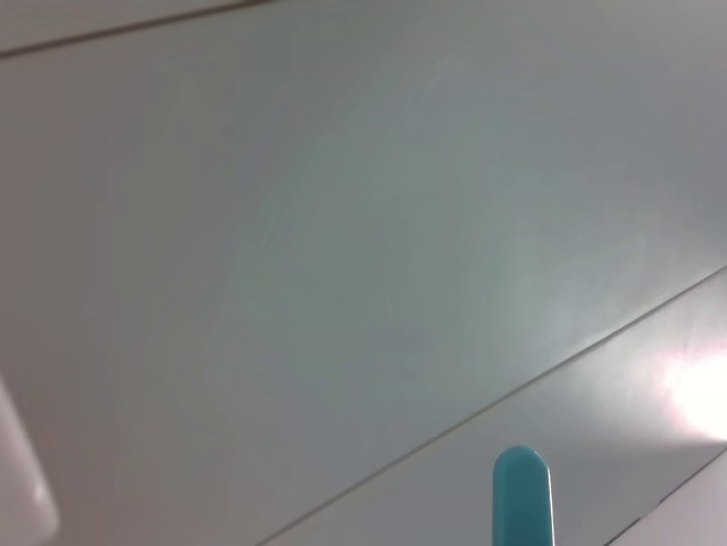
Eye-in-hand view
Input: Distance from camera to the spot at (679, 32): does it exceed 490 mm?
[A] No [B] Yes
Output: [B]
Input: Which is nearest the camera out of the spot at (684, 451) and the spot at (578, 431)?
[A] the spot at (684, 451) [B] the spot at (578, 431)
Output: [B]
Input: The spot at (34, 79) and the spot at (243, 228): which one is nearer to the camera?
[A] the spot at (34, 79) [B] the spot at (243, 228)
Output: [A]
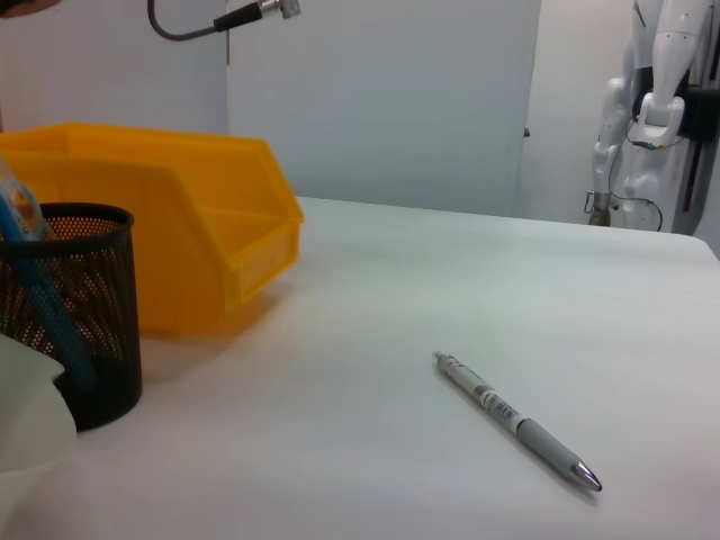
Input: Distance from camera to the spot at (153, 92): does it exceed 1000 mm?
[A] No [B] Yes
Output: [A]
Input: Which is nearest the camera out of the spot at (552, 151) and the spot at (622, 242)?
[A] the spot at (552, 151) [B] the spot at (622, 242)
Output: [B]
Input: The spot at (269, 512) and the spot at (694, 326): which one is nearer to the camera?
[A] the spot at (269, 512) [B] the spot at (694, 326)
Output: [A]
